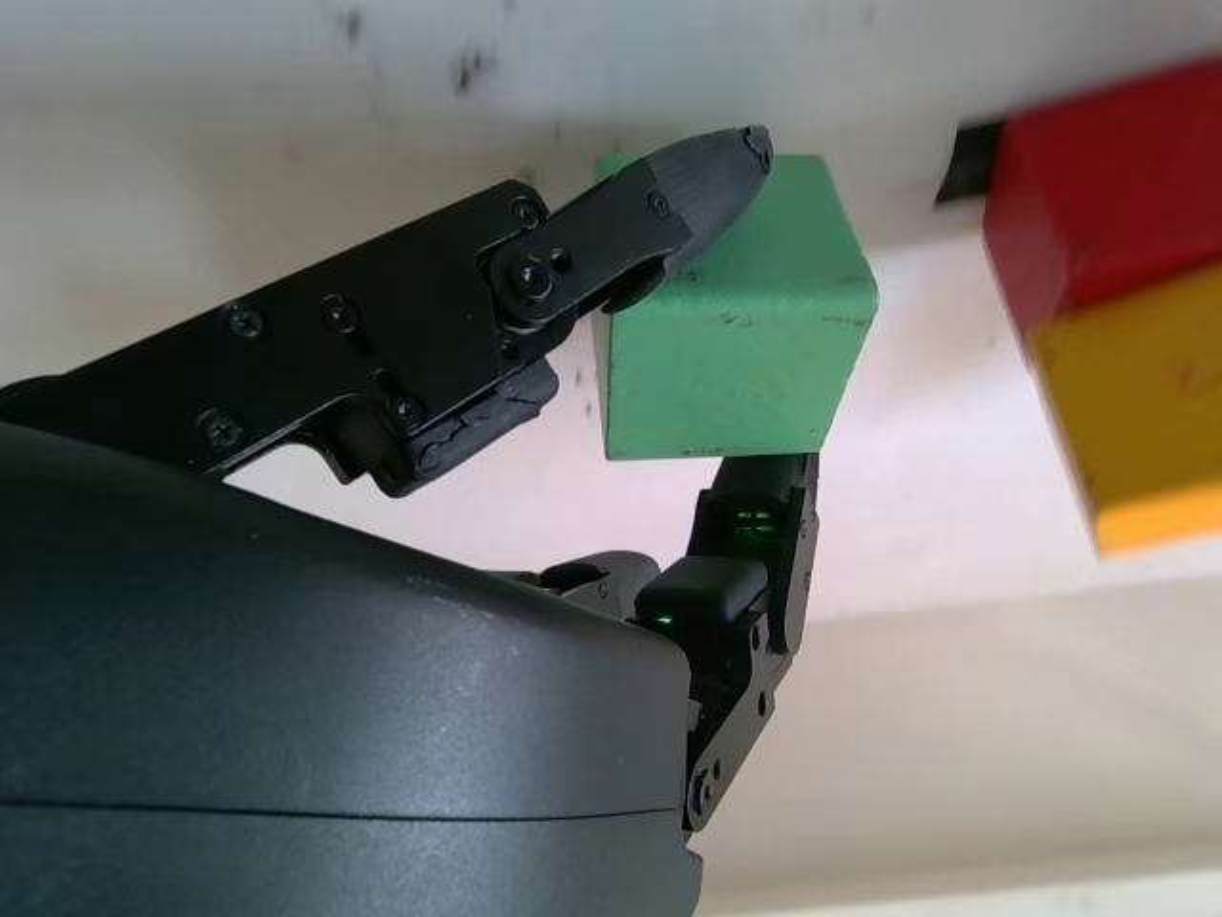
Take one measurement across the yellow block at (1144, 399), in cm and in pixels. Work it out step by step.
Actual span ≈ 5.3 cm
Opposite edges: (1125, 297), (1172, 539)
Span in pixels = √((1172 - 1125)² + (539 - 297)²) = 247 px
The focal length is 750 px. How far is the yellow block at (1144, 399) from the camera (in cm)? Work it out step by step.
Depth = focal length · actual span / span in pixels = 750 · 5.3 / 247 = 16.1 cm
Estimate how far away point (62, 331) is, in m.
0.217
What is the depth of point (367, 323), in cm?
8.2
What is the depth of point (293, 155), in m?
0.171
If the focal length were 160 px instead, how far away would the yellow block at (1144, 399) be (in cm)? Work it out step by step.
Depth = focal length · actual span / span in pixels = 160 · 5.3 / 247 = 3.4 cm
